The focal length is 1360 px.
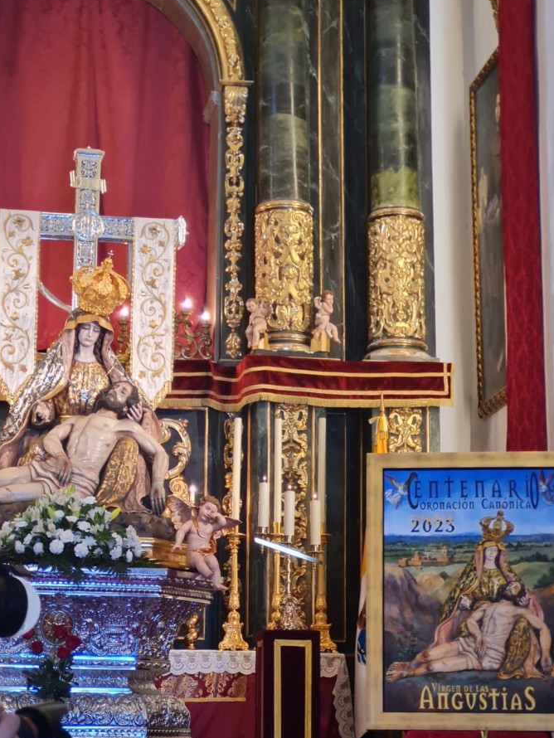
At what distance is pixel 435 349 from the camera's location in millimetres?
10111

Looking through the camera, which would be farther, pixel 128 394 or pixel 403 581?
pixel 128 394

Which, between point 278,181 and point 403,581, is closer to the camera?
point 403,581

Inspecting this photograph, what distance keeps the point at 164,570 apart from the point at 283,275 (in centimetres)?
325

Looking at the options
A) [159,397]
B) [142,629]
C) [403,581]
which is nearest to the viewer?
[403,581]

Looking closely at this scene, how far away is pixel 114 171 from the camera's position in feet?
35.1

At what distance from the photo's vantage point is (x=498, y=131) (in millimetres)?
9624

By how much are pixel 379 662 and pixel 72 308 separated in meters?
4.01

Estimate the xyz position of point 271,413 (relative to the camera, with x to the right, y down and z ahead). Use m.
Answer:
(-0.04, 0.31, 9.39)

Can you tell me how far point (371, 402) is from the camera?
9.48 meters

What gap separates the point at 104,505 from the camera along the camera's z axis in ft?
25.6

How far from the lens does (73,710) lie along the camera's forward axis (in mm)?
6772

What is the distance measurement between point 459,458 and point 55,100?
5940 millimetres

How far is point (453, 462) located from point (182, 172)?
213 inches

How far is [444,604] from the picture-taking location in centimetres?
584

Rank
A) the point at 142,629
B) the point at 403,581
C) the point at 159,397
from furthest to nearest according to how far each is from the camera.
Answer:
1. the point at 159,397
2. the point at 142,629
3. the point at 403,581

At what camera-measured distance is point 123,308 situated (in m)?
9.77

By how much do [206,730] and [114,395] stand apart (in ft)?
6.98

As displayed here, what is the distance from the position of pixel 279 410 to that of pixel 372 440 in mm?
718

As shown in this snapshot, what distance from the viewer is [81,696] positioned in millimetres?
6835

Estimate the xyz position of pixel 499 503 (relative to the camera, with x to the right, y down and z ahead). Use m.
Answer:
(0.97, 0.59, 5.95)

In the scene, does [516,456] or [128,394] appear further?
[128,394]

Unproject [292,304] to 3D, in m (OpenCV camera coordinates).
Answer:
(0.11, -0.46, 9.72)
